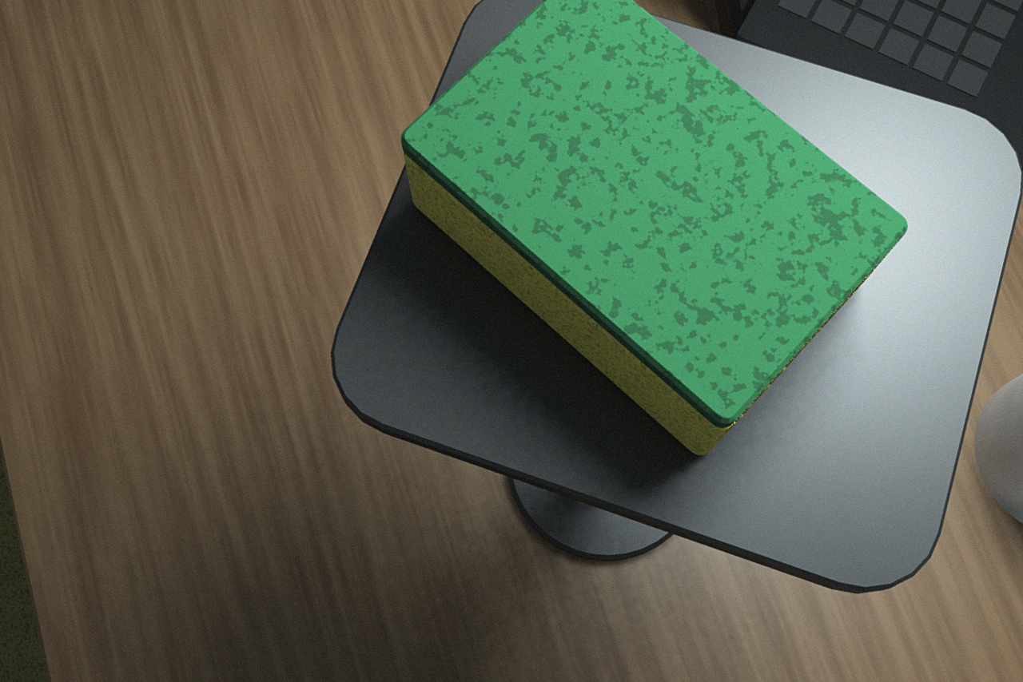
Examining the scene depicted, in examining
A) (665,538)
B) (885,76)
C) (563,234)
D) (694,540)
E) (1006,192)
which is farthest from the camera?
(885,76)

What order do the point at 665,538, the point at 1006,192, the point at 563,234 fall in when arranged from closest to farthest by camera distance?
1. the point at 563,234
2. the point at 1006,192
3. the point at 665,538

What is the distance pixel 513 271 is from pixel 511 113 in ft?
0.121

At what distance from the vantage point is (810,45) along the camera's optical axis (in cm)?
59.8

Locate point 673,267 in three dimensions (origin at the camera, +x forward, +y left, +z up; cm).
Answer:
(25.2, -3.5, 1.6)

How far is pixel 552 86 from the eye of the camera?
265 mm

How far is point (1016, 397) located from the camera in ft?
1.677

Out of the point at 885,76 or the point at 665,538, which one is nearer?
the point at 665,538

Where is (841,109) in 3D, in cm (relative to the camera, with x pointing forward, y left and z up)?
(30.4, -8.7, 6.1)

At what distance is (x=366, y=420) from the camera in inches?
11.05

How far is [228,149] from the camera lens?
0.593m

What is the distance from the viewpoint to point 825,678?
1.697ft

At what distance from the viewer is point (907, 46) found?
1.957ft

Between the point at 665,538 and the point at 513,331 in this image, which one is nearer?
the point at 513,331

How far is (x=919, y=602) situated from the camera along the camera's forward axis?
52.7 centimetres

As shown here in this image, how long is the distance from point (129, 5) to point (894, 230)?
0.490 metres

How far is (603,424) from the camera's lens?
279 mm

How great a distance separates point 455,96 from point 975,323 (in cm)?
14.0

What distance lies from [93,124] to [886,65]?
41.0 centimetres

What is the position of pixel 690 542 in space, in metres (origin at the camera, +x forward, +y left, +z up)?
(0.535, -0.083, -0.093)

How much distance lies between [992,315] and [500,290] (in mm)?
122

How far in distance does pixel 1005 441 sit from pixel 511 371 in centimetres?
32.1
